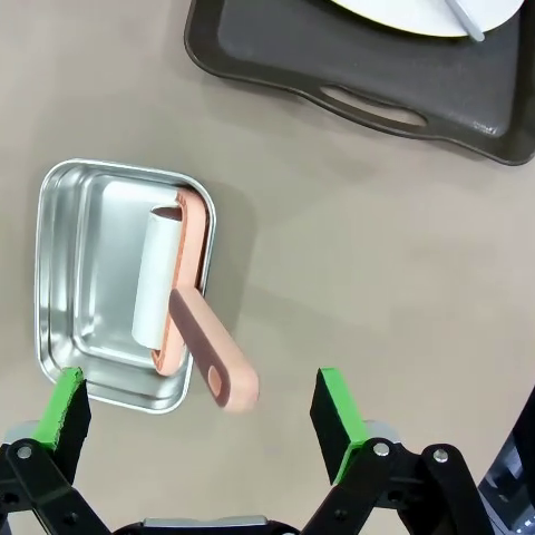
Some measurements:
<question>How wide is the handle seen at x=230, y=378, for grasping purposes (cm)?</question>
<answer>Around 2.3 centimeters</answer>
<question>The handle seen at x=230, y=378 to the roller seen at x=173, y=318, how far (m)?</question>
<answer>Around 0.092 meters</answer>
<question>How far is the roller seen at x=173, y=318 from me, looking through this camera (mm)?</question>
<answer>Around 258 millimeters</answer>
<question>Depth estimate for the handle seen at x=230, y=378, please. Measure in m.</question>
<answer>Around 0.175 meters</answer>
